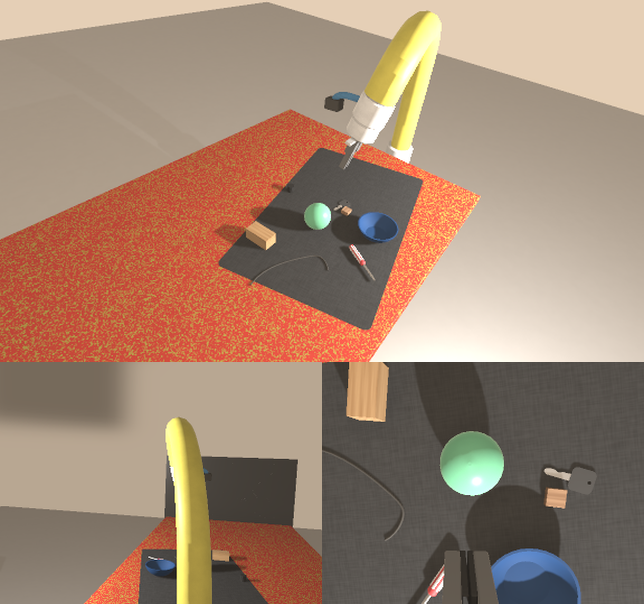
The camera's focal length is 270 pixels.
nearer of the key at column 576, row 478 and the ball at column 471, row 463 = the ball
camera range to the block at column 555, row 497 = 12.3 inches
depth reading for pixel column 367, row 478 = 12.7 inches
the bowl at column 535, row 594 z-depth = 13.0 inches
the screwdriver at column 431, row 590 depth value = 12.6 inches
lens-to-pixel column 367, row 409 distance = 11.3 inches
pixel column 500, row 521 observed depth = 12.9 inches
